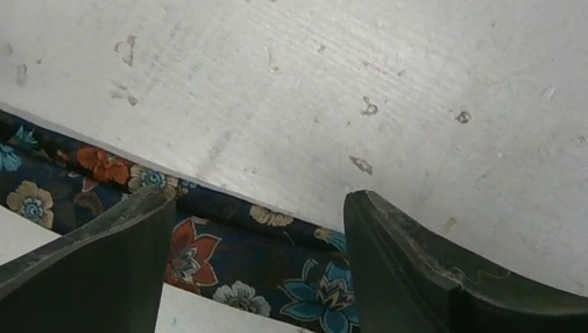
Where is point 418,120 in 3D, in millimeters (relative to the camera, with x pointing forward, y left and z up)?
(210, -51, 19)

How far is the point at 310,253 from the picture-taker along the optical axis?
20.8 centimetres

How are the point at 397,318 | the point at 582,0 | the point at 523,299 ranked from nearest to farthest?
the point at 523,299, the point at 397,318, the point at 582,0

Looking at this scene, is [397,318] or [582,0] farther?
[582,0]

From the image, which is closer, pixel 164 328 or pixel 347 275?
pixel 347 275

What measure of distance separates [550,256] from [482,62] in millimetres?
80

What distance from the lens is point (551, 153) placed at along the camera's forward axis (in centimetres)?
20.1

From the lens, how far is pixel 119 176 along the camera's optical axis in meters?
0.229

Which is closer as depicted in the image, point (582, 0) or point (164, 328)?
point (582, 0)

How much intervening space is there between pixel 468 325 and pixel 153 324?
3.50 inches

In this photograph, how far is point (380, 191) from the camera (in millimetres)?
213

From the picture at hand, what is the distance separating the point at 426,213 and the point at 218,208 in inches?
3.46

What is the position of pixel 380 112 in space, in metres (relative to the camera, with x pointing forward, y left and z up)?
(0.213, -0.036, 0.023)

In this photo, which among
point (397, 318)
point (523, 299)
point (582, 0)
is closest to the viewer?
point (523, 299)

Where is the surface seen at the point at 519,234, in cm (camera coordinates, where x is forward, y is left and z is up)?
(20.4, -8.8, -2.6)

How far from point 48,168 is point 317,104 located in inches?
5.00

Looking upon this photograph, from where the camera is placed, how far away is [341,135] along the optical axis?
21.6 cm

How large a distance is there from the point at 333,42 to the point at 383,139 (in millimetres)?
46

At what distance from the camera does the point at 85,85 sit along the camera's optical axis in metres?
0.239

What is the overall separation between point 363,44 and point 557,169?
0.296 feet

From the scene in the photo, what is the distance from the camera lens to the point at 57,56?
24.2 centimetres

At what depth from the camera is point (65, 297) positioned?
7.3 cm

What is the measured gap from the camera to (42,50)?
9.58 inches
